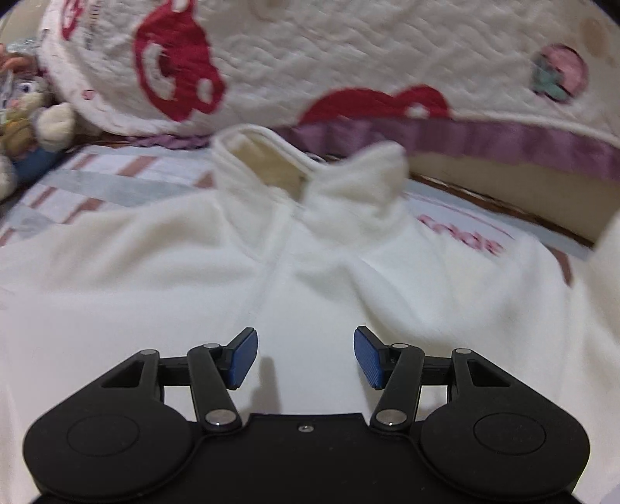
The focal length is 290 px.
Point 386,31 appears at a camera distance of 217 millimetres.
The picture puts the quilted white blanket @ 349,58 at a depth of 259 millimetres.
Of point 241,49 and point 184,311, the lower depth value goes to point 184,311.
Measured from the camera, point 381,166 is 218 millimetres away.
